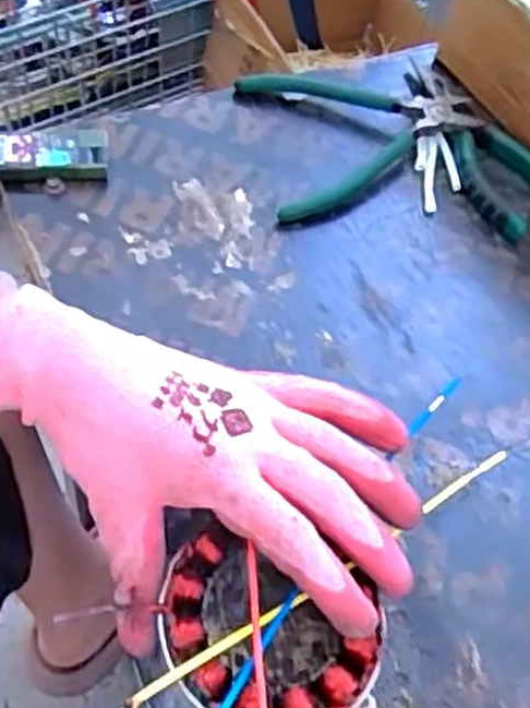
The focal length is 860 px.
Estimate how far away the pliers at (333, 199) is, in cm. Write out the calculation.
Edge pixels: (239, 96), (469, 98)
Actual span across the line of sight ≈ 14.5 cm
Apparent span = sqrt((469 - 239)^2 + (98 - 96)^2) = 230 px
Distance = focal length * actual span / apparent span = 860 * 14.5 / 230 = 54.2 cm
